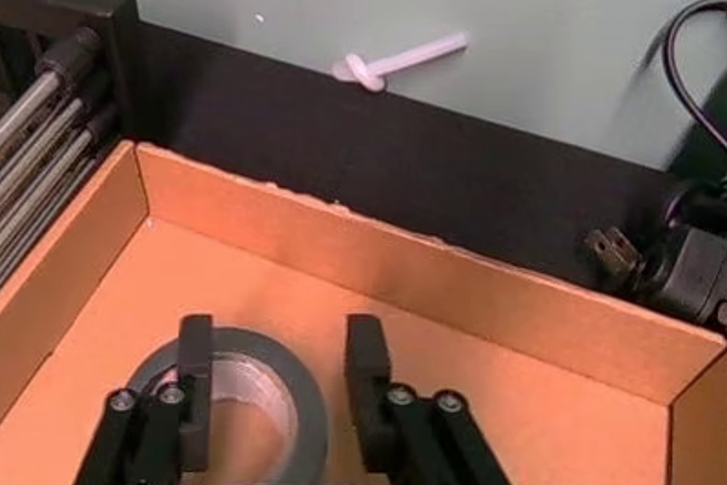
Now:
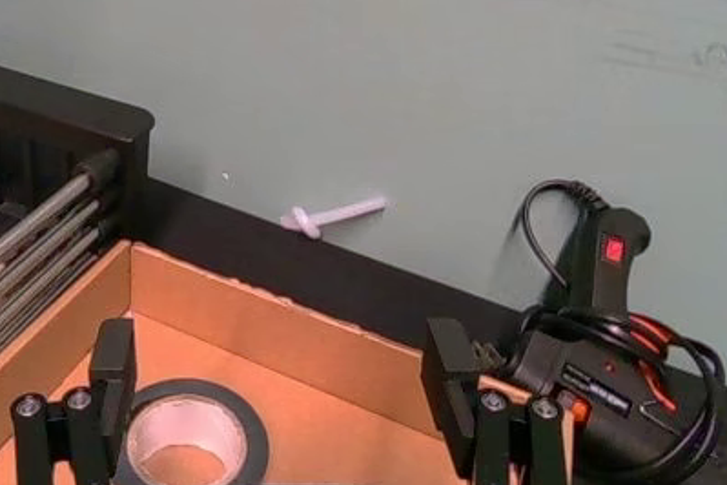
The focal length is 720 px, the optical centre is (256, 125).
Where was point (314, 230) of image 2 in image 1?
[375, 81]
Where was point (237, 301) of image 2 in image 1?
[278, 209]
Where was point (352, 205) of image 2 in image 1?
[424, 46]
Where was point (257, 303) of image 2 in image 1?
[304, 212]
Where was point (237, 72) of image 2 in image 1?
out of view
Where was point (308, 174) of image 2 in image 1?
[362, 11]
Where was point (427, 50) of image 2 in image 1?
out of view
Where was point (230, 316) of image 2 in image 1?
[272, 225]
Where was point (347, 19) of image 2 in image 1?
out of view
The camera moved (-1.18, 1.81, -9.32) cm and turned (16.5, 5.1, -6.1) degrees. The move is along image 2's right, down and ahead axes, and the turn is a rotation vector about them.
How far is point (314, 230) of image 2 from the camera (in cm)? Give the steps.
In image 1: (375, 81)
Lens distortion: small
Without the rotation = (375, 81) rotated by (-16.5, -5.1, 6.1) degrees = (305, 300)
Shift in y = 300 - 230 = 70 px
Pixels from centre = 300 - 125 = 175 px
Depth = (focal length * move down - pixels from centre * move ahead) / shift = (720 * 1.81 - 175 * (-9.32)) / 70 = (1303.2 - (-1631)) / 70 = 2934.2 / 70 = 41.9 cm
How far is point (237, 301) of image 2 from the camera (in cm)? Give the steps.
In image 1: (278, 209)
Lens distortion: small
Without the rotation = (278, 209) rotated by (-16.5, -5.1, 6.1) degrees = (191, 432)
Shift in y = 432 - 301 = 131 px
Pixels from centre = 432 - 125 = 307 px
Depth = (focal length * move down - pixels from centre * move ahead) / shift = (720 * 1.81 - 307 * (-9.32)) / 131 = (1303.2 - (-2861.24)) / 131 = 4164.44 / 131 = 31.8 cm
